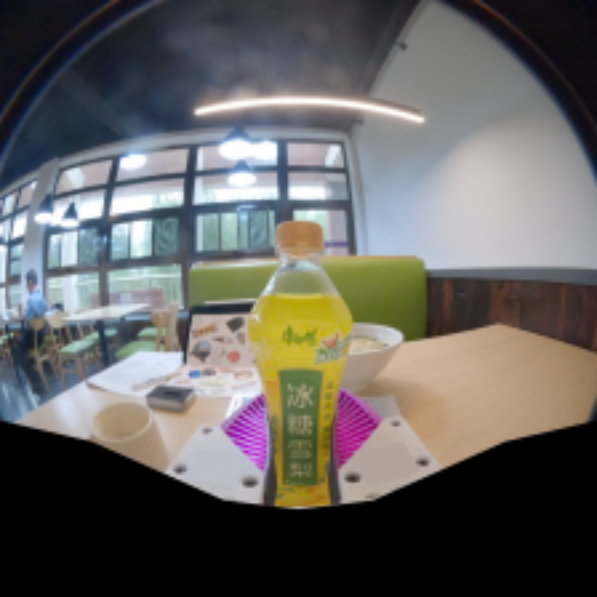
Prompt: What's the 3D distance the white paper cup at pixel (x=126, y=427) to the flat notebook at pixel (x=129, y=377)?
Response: 31.1 cm

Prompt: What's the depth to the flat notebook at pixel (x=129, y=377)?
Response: 41.5 cm

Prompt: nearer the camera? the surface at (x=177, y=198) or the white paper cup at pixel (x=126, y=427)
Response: The white paper cup at pixel (x=126, y=427)

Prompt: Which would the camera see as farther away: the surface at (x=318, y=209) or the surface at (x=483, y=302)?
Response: The surface at (x=318, y=209)

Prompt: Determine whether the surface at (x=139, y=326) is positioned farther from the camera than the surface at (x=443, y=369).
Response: Yes

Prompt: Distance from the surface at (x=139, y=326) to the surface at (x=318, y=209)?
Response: 279.4 cm

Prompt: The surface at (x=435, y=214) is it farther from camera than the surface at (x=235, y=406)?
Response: Yes

